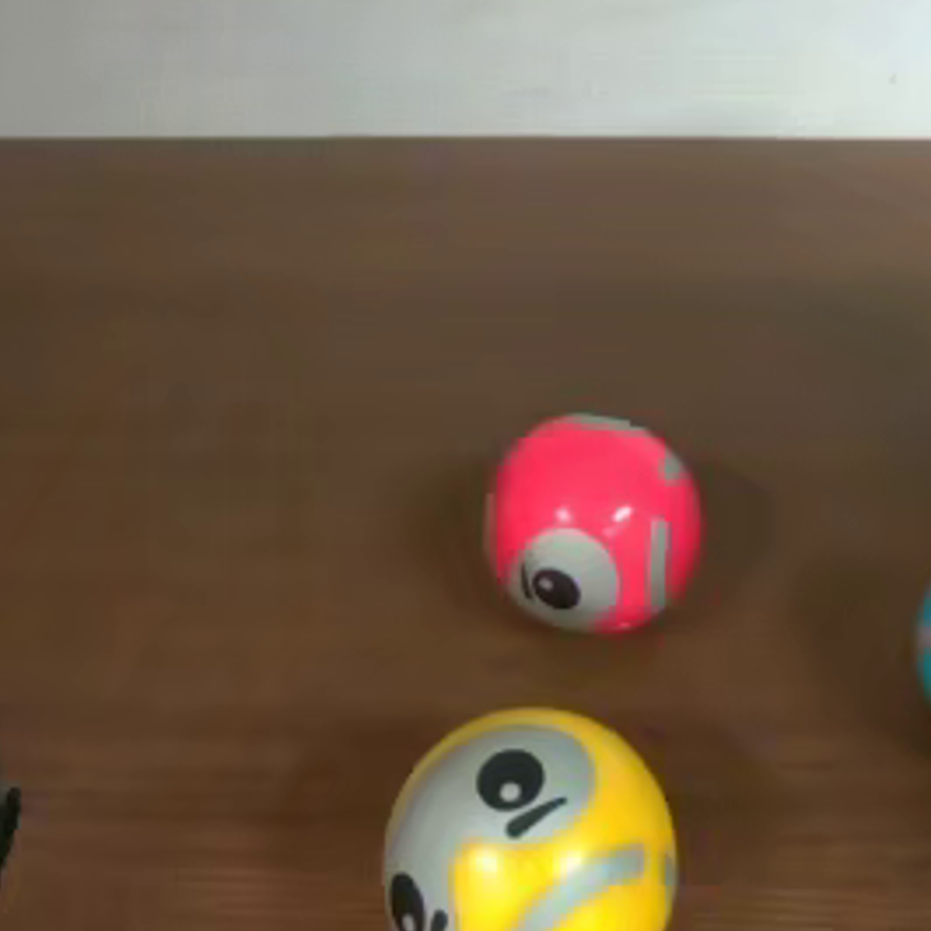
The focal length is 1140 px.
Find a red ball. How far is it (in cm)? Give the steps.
Position in the image: (596, 502)
Edges: (593, 418), (593, 631)
Size in the image = 631 − 418 = 213 px
Real size ≈ 5.6 cm
Distance = focal length × real size ÷ size in the image = 1140 × 5.6 ÷ 213 = 30.0 cm
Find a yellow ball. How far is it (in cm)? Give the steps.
Position in the image: (533, 834)
Edges: (386, 838), (673, 838)
Size in the image = 673 − 386 = 287 px
Real size ≈ 5.4 cm
Distance = focal length × real size ÷ size in the image = 1140 × 5.4 ÷ 287 = 21.4 cm
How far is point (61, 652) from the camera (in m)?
0.316
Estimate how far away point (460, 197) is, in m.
0.559
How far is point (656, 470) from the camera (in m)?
0.299
